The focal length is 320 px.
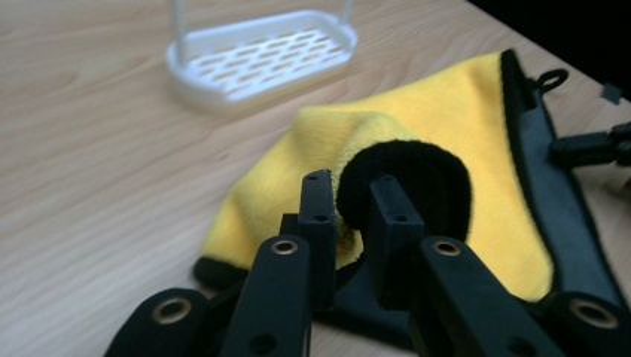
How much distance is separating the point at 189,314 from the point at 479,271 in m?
0.055

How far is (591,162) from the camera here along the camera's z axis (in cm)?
26.8

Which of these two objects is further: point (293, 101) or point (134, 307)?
point (293, 101)

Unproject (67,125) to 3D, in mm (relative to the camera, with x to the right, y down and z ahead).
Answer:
(-153, -33, 198)

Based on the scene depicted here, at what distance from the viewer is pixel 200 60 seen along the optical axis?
243 mm

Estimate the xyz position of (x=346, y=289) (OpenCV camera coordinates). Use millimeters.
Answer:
(16, 60, 174)

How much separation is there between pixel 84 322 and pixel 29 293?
0.028m

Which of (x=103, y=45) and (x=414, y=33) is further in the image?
(x=414, y=33)

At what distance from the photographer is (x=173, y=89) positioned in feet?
0.774

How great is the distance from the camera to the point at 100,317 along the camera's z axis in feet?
0.471

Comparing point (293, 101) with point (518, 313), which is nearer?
point (518, 313)

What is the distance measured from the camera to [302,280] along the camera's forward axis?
0.202ft

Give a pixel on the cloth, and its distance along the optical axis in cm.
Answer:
(460,127), 26.1 cm

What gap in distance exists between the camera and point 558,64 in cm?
42.4

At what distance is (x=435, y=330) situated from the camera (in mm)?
67

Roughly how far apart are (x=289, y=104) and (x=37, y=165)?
0.163 m

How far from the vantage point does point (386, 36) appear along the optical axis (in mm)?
359

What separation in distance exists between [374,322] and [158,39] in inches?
10.57
